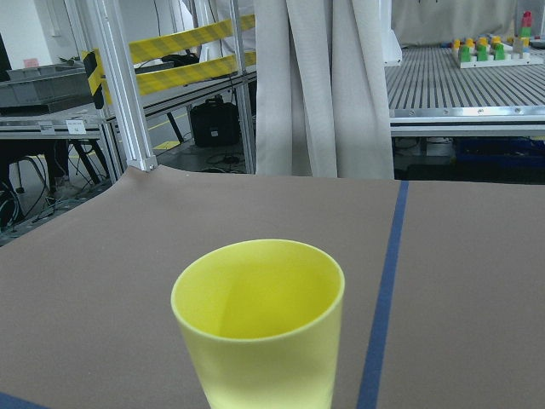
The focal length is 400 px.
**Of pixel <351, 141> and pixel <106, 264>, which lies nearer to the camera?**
Pixel <106, 264>

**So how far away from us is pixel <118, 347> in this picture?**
270 millimeters

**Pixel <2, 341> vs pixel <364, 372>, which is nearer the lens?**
Pixel <364, 372>

